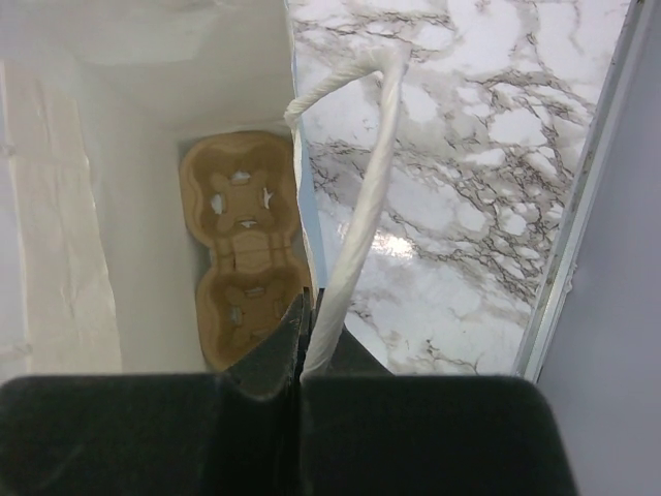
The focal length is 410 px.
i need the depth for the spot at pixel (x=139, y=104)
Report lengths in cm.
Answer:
Roughly 28.0 cm
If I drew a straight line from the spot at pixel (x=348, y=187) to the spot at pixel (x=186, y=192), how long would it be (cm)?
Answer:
Roughly 15.5 cm
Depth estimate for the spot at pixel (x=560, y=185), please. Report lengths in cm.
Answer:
Roughly 40.8 cm
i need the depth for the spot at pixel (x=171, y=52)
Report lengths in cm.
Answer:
Roughly 23.6 cm
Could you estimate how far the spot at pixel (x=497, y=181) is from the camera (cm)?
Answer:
Roughly 40.8 cm
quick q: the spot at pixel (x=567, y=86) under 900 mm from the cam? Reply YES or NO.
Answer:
YES
